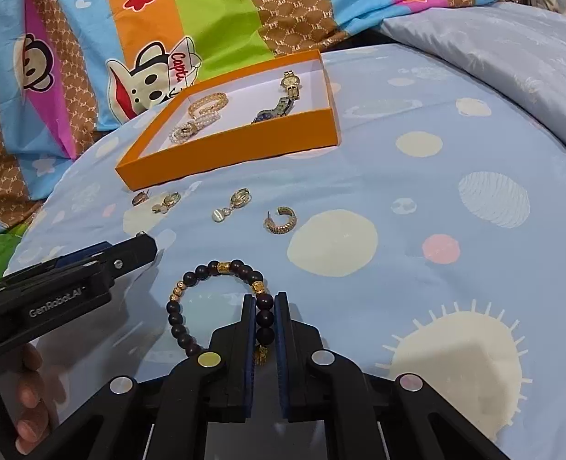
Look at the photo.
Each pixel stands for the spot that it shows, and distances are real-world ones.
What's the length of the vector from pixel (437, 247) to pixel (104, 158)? Around 437 mm.
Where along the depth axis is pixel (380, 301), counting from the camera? Depth: 120 mm.
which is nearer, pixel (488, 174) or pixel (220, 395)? pixel (220, 395)
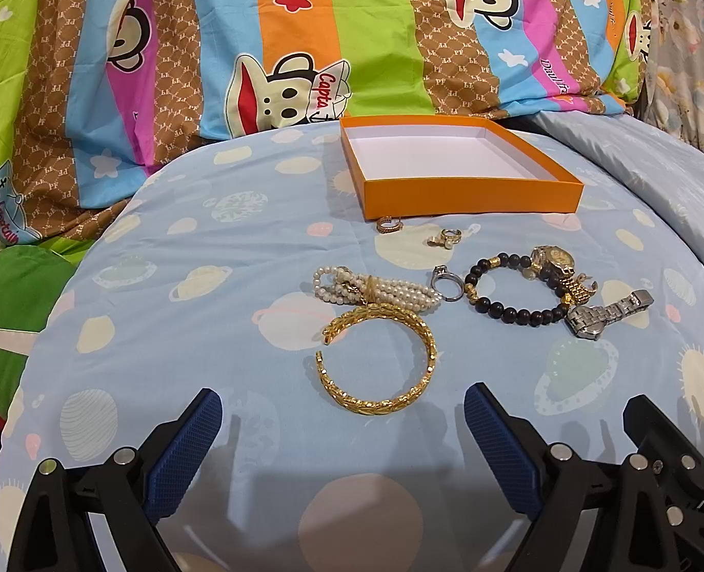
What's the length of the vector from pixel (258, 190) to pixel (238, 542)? Around 276 mm.
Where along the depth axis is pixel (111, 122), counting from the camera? Depth: 388 mm.
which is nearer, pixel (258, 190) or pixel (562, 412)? pixel (562, 412)
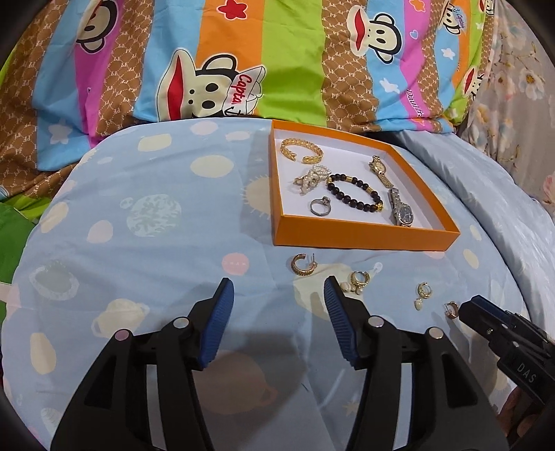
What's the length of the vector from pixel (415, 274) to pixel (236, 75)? Around 434 mm.
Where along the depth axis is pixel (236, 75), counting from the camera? Depth: 337 mm.
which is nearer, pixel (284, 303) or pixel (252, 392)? pixel (252, 392)
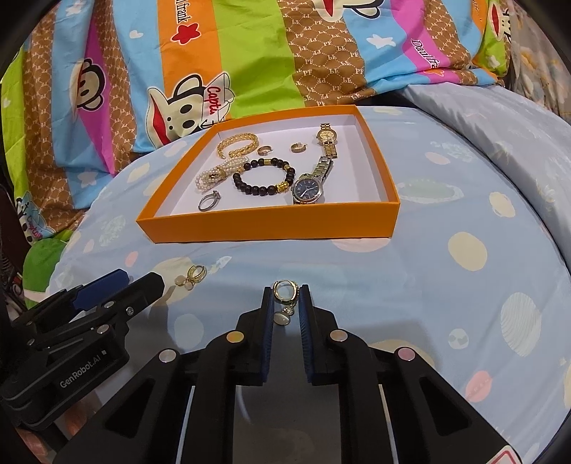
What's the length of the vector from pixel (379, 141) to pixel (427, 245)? Around 156 mm.
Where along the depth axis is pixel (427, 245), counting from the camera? Depth: 130 mm.
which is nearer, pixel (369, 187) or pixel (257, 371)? pixel (257, 371)
